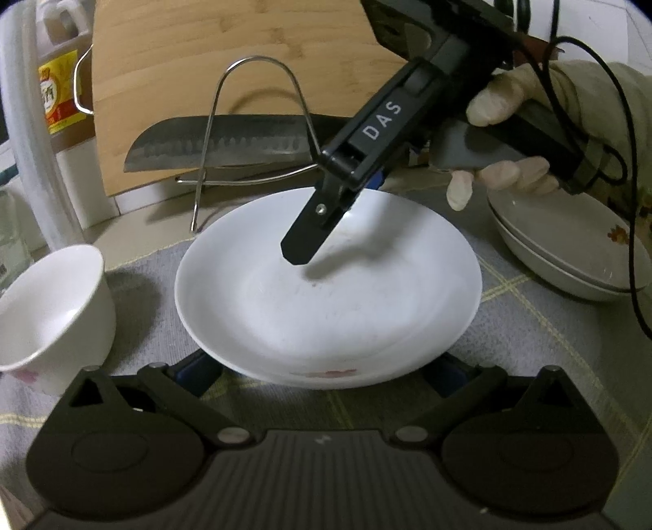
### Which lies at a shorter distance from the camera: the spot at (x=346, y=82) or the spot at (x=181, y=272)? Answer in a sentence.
It's the spot at (x=181, y=272).

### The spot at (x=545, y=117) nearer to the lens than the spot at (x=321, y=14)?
Yes.

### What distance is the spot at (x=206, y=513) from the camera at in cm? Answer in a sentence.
It's 3.6 cm away.

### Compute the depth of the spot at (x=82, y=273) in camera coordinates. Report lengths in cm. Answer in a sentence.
Its depth is about 16.3 cm.

